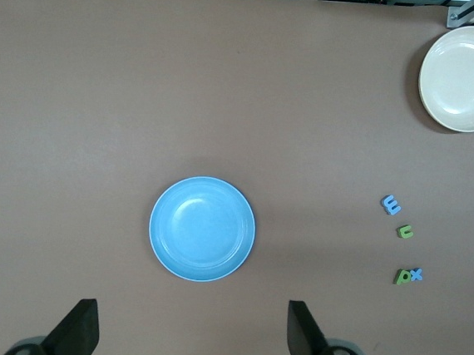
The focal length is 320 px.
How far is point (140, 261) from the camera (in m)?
0.63
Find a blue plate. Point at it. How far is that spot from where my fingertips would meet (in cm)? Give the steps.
Where the fingertips would meet: pixel (192, 319), depth ≈ 16.4 cm
Blue plate: pixel (202, 222), depth ≈ 62.8 cm
Ahead = object depth − fingertip depth = 62.8 − 16.4 = 46.4 cm
Right of the fingertips ≈ -1.0 cm
Down from the fingertips ≈ -1.3 cm
Total distance = √(ahead² + right² + down²) = √(46.4² + (-1.0)² + (-1.3)²) = 46.4 cm
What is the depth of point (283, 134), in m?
0.63
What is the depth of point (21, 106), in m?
0.60
